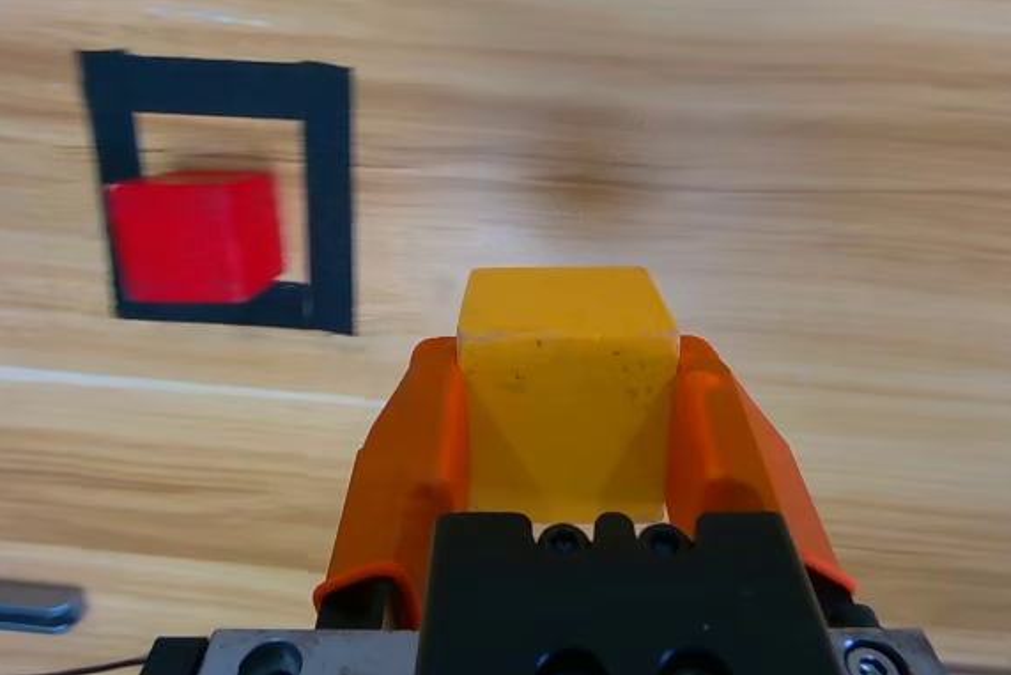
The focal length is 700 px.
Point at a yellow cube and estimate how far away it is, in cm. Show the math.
Position in the image: (567, 351)
Edge pixels: (468, 395), (670, 395)
Apparent size = 670 - 468 = 202 px
True size ≈ 3.8 cm
Depth = focal length * true size / apparent size = 700 * 3.8 / 202 = 13.2 cm
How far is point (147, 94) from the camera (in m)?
0.254
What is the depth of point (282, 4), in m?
0.241
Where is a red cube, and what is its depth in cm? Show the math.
Position in the image: (199, 238)
Edge pixels: (112, 236), (280, 236)
Apparent size = 280 - 112 = 168 px
True size ≈ 5.6 cm
Depth = focal length * true size / apparent size = 700 * 5.6 / 168 = 23.3 cm
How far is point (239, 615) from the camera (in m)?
0.334
